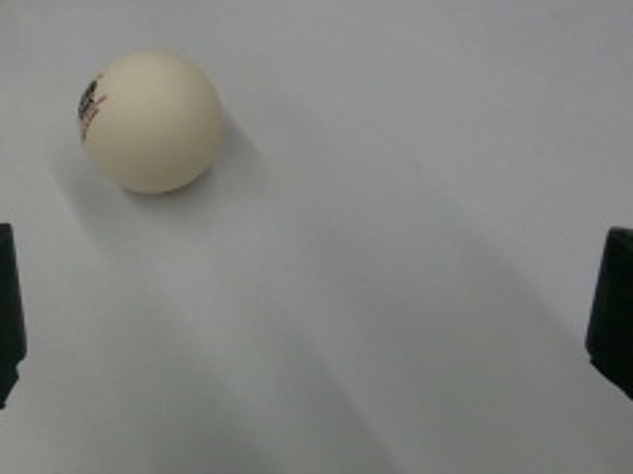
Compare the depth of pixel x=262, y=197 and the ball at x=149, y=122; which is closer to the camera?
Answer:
The ball at x=149, y=122
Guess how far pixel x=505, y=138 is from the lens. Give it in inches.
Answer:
7.7 in
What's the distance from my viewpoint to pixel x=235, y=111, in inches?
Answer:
7.5 in
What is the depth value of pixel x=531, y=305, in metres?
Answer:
0.166 m
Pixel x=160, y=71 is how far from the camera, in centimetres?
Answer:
14.6 cm
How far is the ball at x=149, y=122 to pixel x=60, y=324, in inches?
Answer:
2.3 in
